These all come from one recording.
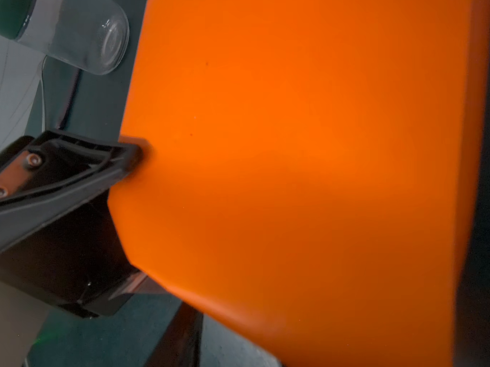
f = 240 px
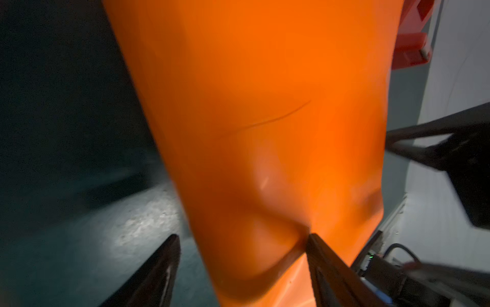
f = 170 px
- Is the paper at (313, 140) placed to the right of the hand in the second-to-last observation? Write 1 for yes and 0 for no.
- 1
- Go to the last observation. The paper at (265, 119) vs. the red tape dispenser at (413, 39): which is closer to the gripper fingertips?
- The paper
